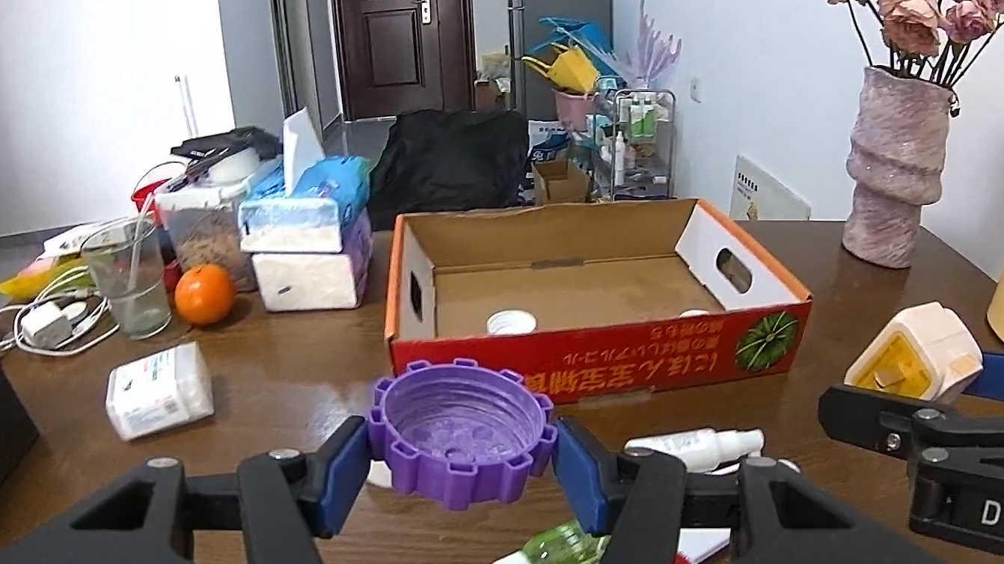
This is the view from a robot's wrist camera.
Operator: Does the purple cap at x=460, y=434 have a width smaller than 2 cm?
Robot: no
Operator: Say whether the purple cap at x=460, y=434 appears up or down from the box at x=610, y=280 in the image.
Robot: down
Operator: With respect to the camera, is the box at x=610, y=280 moved farther or closer when it's brought to the purple cap at x=460, y=434?
Robot: closer
